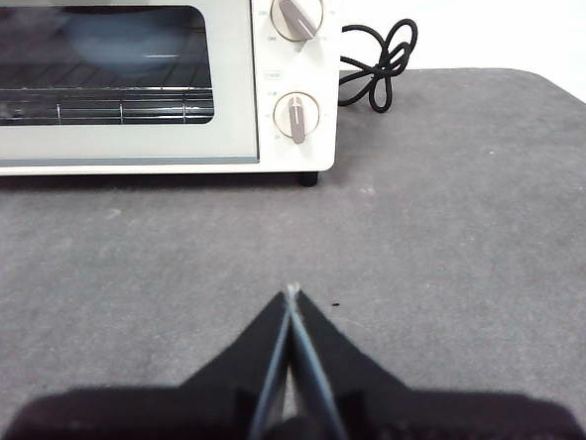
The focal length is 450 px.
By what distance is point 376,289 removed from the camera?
30.4 centimetres

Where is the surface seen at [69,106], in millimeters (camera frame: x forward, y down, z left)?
(350, -89, 174)

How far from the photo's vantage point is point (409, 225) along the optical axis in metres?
0.367

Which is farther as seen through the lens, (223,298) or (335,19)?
(335,19)

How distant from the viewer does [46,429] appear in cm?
5.2

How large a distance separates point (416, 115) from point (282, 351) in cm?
51.5

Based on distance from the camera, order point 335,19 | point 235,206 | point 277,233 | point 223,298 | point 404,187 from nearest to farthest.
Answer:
point 223,298 < point 335,19 < point 277,233 < point 235,206 < point 404,187

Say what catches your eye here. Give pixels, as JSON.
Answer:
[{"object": "black cord", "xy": [380, 62]}, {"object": "blue bowl", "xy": [116, 40]}]

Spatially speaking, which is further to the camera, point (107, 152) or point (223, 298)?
point (107, 152)

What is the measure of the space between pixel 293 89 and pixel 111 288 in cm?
19.5

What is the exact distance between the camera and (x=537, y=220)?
0.374 meters

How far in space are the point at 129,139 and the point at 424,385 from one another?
28.5cm

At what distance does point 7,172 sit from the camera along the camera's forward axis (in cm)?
37.3

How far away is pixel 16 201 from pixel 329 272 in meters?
0.279

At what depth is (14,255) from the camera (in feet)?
1.076

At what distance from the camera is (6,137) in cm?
35.9

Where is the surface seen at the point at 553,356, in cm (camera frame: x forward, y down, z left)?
(26.1, 7.9, -15.1)

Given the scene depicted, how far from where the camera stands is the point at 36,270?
31.6cm
